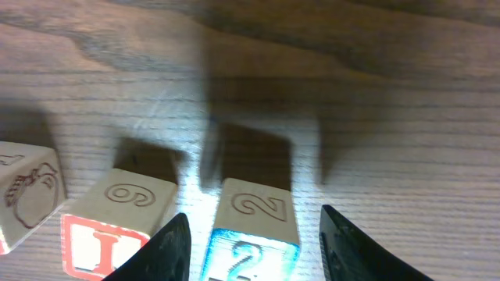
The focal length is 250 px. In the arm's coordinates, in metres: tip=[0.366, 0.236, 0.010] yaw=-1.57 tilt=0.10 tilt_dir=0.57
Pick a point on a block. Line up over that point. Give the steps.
Block: pixel (254, 244)
Where the gripper would land: (247, 232)
Error right in the picture ≈ 0.003 m
Error up in the picture ≈ 0.005 m, after correcting for the viewing angle (in raw pixels, the point is below the landing spot)
Picture right, in the arm's axes = (cos(yaw), sin(yaw)) = (cos(-1.57), sin(-1.57)) = (0.001, -1.000)
Picture up, in the arm's axes = (-sin(yaw), cos(yaw)) = (1.000, 0.001)
Move = error right · picture right + error up · picture up = 0.003 · (0.001, -1.000) + 0.005 · (1.000, 0.001) = (0.005, -0.003) m
Goal = tip + move = (0.366, 0.236) + (0.005, -0.003) = (0.371, 0.233) m
Distance to move = √(0.005² + (-0.003)²) = 0.006 m
Lined up before moving (within 0.02 m)? 0.006 < 0.02, so yes
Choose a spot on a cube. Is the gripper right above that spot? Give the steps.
Cube: pixel (32, 184)
Where the gripper would land: (247, 232)
Error right in the picture ≈ -0.083 m
Error up in the picture ≈ 0.016 m
Picture right, in the arm's axes = (cos(yaw), sin(yaw)) = (cos(-1.57), sin(-1.57)) = (0.001, -1.000)
Picture up, in the arm's axes = (-sin(yaw), cos(yaw)) = (1.000, 0.001)
Move = error right · picture right + error up · picture up = -0.083 · (0.001, -1.000) + 0.016 · (1.000, 0.001) = (0.016, 0.083) m
Goal = tip + move = (0.366, 0.236) + (0.016, 0.083) = (0.382, 0.319) m
Distance to move = √(0.016² + 0.083²) = 0.085 m
Lined up (within 0.02 m)? 0.085 ≥ 0.02, so no
